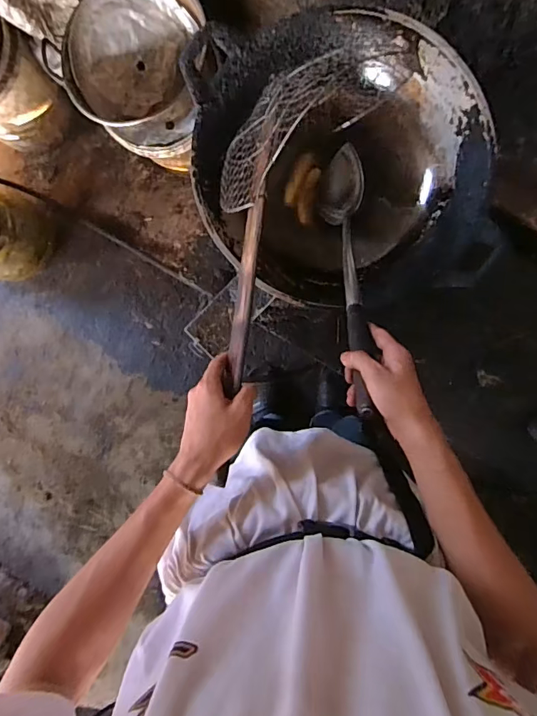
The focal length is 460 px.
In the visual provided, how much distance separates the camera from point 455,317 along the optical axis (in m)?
1.008

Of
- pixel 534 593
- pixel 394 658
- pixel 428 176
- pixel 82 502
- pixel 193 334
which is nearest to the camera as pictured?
pixel 394 658

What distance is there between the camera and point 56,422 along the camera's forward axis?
5.625 feet

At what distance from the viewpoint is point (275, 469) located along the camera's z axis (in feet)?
1.682

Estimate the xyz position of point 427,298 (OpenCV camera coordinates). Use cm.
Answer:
(33.3, -12.5, 96.6)

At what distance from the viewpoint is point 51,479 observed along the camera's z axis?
1.754 meters

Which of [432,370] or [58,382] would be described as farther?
[58,382]

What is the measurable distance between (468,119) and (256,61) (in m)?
0.337

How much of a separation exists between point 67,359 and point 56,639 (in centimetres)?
139.4

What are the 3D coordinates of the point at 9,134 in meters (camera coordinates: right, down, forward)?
(-0.803, -0.695, 1.433)

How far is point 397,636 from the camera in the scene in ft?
0.934

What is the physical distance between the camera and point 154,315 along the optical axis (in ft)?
5.278

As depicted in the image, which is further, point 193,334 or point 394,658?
point 193,334

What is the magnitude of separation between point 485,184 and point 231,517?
58.3cm

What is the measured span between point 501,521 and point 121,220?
184.3 cm

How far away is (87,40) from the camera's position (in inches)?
41.97

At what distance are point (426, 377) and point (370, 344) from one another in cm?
51.9

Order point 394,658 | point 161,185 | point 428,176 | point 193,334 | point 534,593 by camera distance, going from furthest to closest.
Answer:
point 161,185 > point 193,334 > point 428,176 > point 534,593 > point 394,658

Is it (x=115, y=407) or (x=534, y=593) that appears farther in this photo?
(x=115, y=407)

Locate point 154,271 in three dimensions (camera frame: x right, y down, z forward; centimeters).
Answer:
(-39.1, -29.6, 159.1)

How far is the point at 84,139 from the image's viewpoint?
1.629 m

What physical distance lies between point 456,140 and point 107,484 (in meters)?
1.572

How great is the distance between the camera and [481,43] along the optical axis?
868 mm
